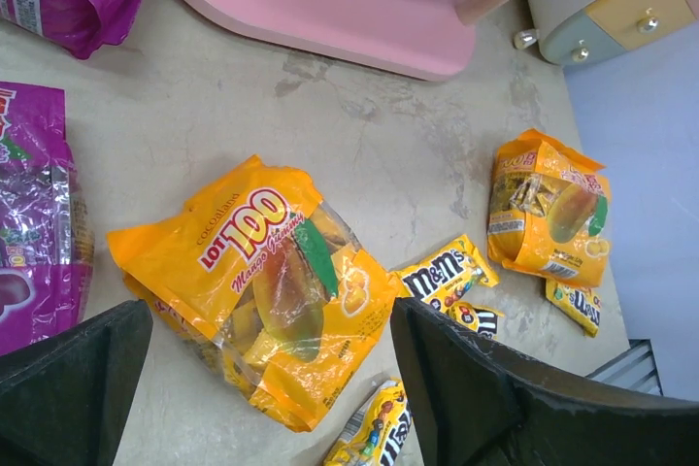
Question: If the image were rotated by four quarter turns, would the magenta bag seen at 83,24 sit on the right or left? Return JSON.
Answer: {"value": "left"}

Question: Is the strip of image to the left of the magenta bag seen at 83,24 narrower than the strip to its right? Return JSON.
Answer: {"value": "yes"}

